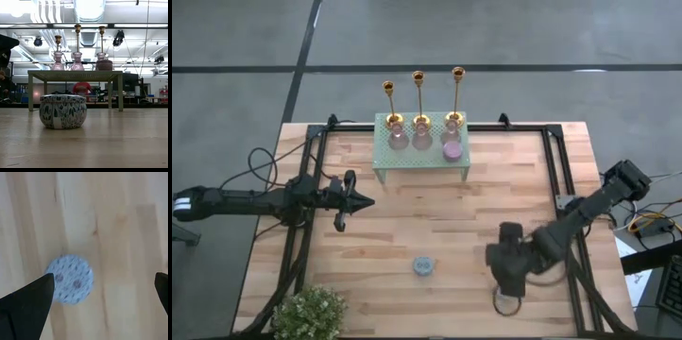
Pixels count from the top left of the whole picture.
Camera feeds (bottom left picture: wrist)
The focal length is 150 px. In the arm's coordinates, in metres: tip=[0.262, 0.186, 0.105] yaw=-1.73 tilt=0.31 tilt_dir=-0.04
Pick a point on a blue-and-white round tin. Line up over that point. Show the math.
Blue-and-white round tin: at (69, 279)
Where the gripper would land: (104, 263)
Error right in the image ≈ -0.044 m
Error up in the image ≈ -0.016 m
Image right, in the arm's axes = (cos(yaw), sin(yaw)) = (cos(-1.73), sin(-1.73)) = (-0.159, -0.987)
Image up, in the arm's axes = (-sin(yaw), cos(yaw)) = (0.987, -0.159)
Move = error right · image right + error up · image up = -0.044 · (-0.159, -0.987) + (-0.016) · (0.987, -0.159) = (-0.009, 0.046) m
Target = tip + move = (0.262, 0.186) + (-0.009, 0.046) = (0.253, 0.232) m
Length of the move = √((-0.009)² + 0.046²) = 0.047 m
Lined up already (within 0.02 m)? 0.047 ≥ 0.02, so no
